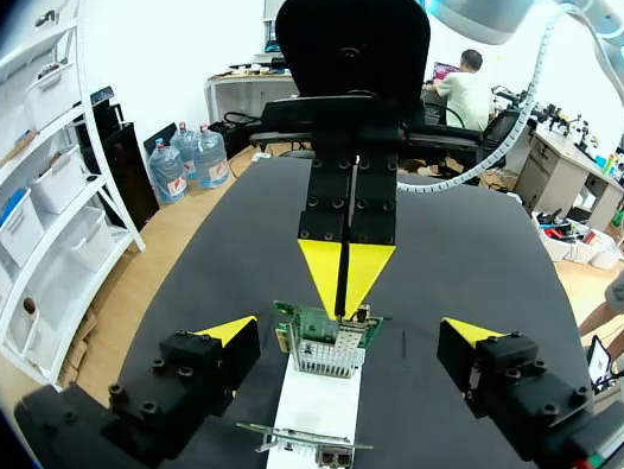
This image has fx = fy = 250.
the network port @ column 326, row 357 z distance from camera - 18.9 cm
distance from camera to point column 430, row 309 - 29.3 cm
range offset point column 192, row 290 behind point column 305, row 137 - 18.2 cm
